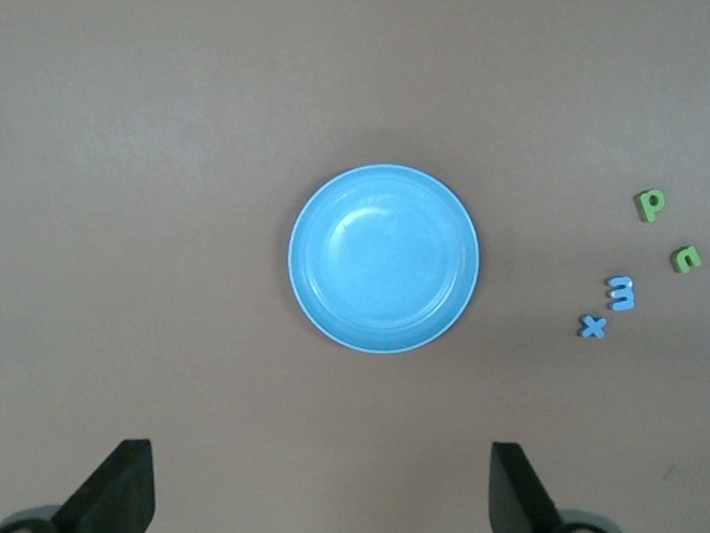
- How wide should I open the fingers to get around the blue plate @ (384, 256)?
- My estimate is 0.198 meters.
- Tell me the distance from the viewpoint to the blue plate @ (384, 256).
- It's about 0.619 meters away.
